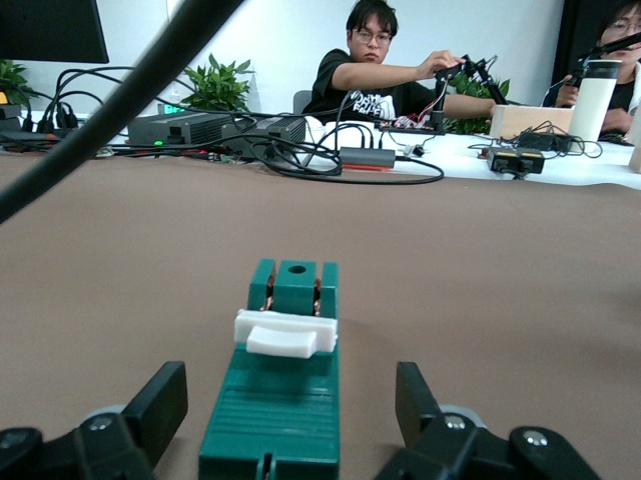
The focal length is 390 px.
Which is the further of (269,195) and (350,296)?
(269,195)

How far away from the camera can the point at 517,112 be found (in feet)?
3.74

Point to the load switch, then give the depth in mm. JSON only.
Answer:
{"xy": [277, 399], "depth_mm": 136}

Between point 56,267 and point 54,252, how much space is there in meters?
0.03

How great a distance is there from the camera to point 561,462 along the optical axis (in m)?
0.09

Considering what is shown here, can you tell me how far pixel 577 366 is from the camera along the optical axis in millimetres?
206

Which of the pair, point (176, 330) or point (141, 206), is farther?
point (141, 206)

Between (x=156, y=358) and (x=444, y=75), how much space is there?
1.25m

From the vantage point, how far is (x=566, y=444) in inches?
3.89

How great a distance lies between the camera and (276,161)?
638 millimetres

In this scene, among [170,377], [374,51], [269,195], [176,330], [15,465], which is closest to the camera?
[15,465]

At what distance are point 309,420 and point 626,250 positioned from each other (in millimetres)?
373

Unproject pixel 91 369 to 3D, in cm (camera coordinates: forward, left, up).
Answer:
(18.9, 11.4, -6.1)

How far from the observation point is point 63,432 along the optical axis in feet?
0.51

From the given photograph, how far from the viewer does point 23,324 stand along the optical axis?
0.22 metres

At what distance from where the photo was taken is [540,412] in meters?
0.17

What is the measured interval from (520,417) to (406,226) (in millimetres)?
244

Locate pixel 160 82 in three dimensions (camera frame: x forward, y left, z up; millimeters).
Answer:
(80, 34, 34)
